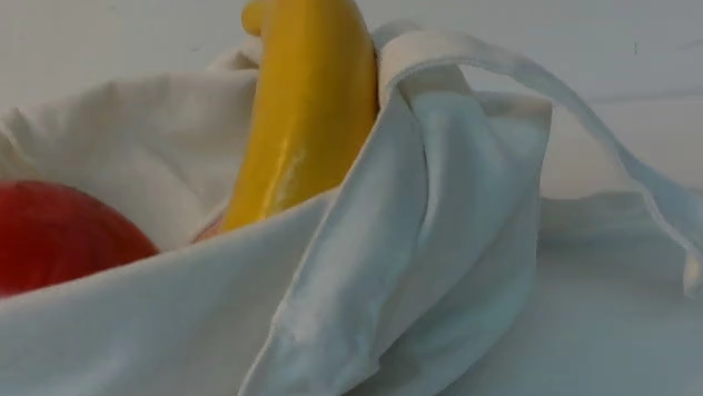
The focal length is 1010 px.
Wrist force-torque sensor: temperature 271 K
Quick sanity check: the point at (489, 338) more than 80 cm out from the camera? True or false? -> false
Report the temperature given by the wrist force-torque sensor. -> 271 K
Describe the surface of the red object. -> It looks smooth and slightly shiny.
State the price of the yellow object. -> Can't tell from the photo.
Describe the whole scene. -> A pale cloth bag with a strap lies on a whitish surface. A curved yellow object that looks like a banana sticks out of it, and a rounded red object is partly visible at the left.
